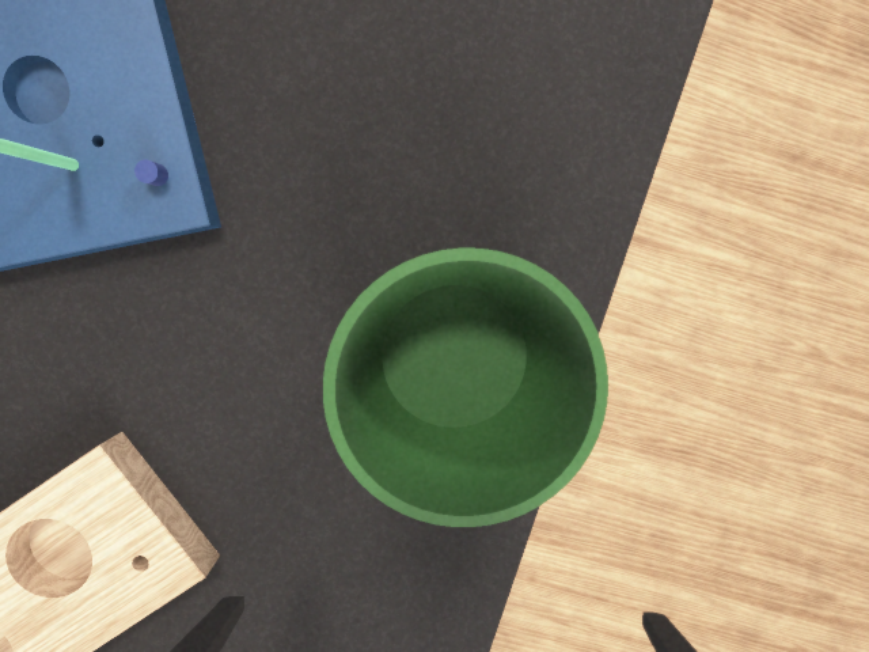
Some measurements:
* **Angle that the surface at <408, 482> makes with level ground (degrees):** 87 deg
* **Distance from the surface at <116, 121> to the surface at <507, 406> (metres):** 0.175 m
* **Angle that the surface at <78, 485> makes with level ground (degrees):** 0 deg
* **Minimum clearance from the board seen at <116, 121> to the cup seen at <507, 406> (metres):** 0.065 m
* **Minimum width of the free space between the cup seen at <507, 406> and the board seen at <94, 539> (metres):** 0.089 m
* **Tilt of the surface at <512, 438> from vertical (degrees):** 16 deg
